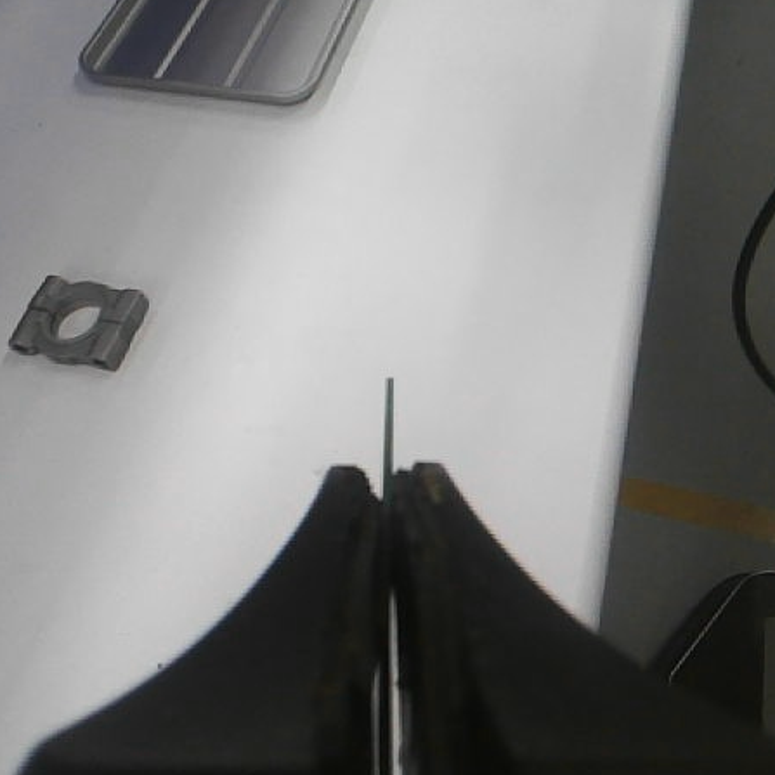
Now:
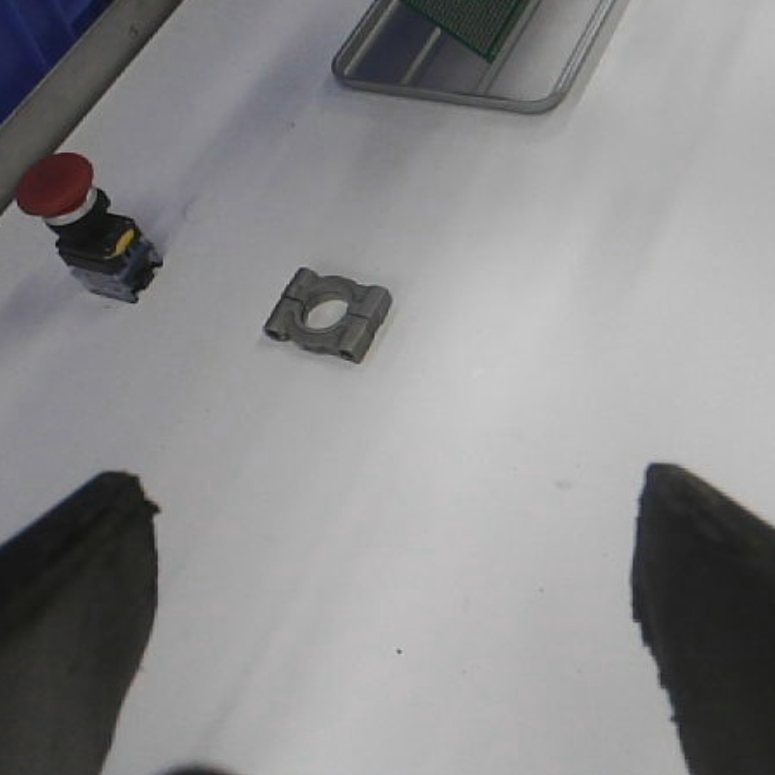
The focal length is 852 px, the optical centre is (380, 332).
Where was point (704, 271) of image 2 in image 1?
[450, 252]
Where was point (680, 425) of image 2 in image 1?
[430, 403]
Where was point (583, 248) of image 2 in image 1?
[338, 237]
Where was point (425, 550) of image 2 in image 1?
[186, 557]
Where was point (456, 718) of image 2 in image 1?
hidden
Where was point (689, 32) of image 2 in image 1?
[432, 20]
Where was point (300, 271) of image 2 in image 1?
[48, 279]
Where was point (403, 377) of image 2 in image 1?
[161, 381]
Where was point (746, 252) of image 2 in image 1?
[487, 231]
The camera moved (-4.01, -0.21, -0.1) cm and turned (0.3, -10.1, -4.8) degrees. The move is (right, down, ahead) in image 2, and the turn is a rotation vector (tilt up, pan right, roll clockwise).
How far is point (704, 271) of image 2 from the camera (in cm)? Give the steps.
In image 1: (450, 252)
Lens distortion: small
Corrected for the turn = (450, 252) rotated by (-0.3, 10.1, 4.8) degrees = (611, 267)
Parallax in x = 611 − 704 = -93 px
Pixels from centre = 611 − 380 = 231 px
Depth = (focal length × move right − pixels from centre × move ahead) / parallax = (852 × (-4.01) − 231 × (-0.1)) / (-93) = (-3416.52 − (-23.1)) / (-93) = -3393.42 / (-93) = 36.5 cm
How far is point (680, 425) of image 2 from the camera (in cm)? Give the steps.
In image 1: (430, 403)
Lens distortion: small
Corrected for the turn = (430, 403) rotated by (-0.3, 10.1, 4.8) degrees = (577, 420)
Parallax in x = 577 − 680 = -103 px
Pixels from centre = 577 − 380 = 197 px
Depth = (focal length × move right − pixels from centre × move ahead) / parallax = (852 × (-4.01) − 197 × (-0.1)) / (-103) = (-3416.52 − (-19.7)) / (-103) = -3396.82 / (-103) = 33.0 cm
